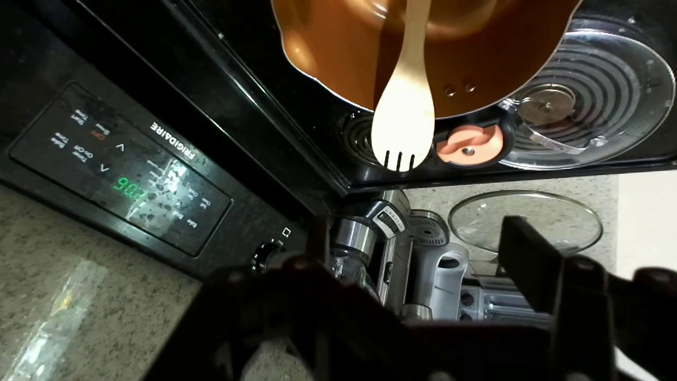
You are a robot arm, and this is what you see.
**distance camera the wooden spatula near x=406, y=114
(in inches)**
15.3 inches.

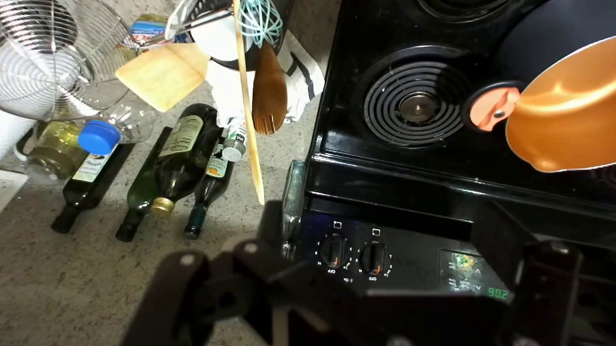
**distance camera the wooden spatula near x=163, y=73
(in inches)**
14.8 inches.

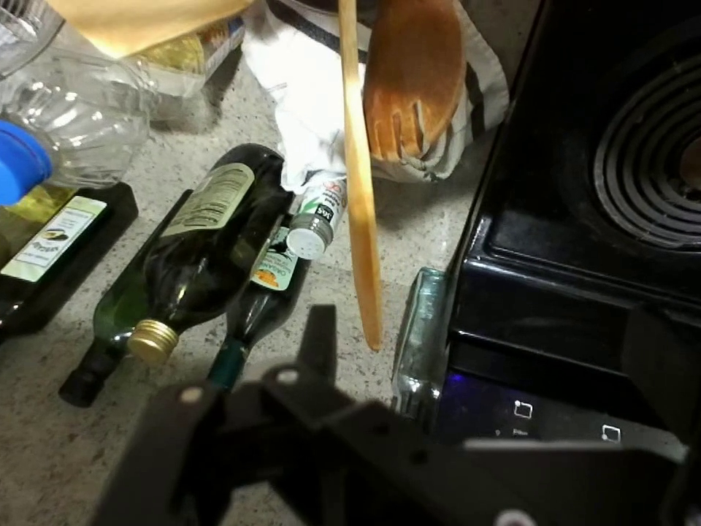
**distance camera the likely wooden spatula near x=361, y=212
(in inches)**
8.5 inches.

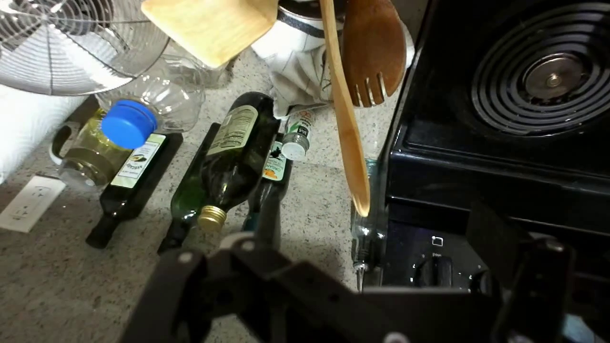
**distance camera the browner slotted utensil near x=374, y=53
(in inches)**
10.0 inches.

